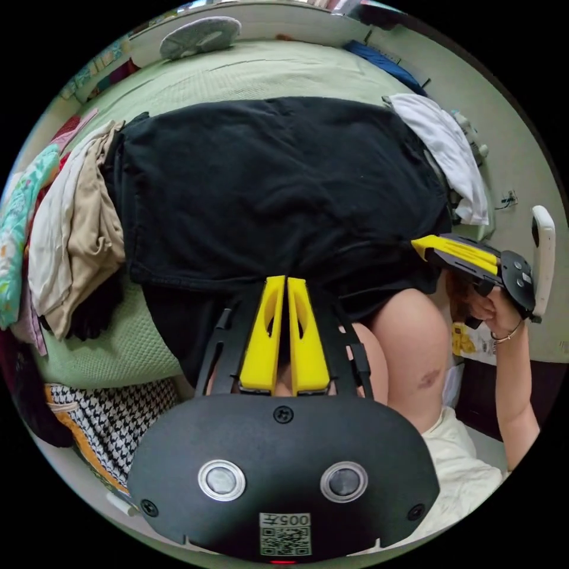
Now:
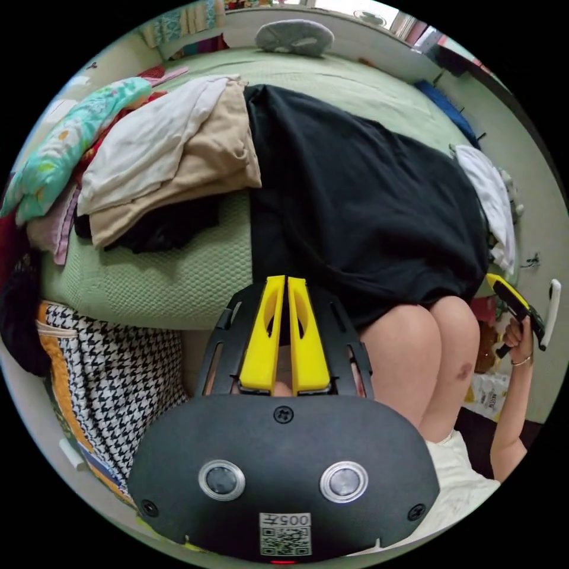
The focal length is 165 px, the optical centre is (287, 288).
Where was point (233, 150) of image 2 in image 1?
[89, 248]
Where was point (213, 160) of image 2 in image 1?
[85, 259]
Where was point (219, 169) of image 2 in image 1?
[91, 265]
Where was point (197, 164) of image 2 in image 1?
[79, 265]
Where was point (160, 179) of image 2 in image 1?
[65, 287]
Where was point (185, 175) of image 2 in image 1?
[77, 279]
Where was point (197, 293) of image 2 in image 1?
[134, 360]
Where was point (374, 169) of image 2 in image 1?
[258, 167]
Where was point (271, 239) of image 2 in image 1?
[162, 302]
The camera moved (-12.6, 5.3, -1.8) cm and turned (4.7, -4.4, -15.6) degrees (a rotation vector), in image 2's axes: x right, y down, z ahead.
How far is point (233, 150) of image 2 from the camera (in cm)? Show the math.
Match in image 1: (89, 248)
Lens distortion: too large to triangulate
Depth ≈ 12.9 cm
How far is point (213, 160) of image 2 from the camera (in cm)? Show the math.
Match in image 1: (85, 259)
Lens distortion: too large to triangulate
Depth ≈ 13.5 cm
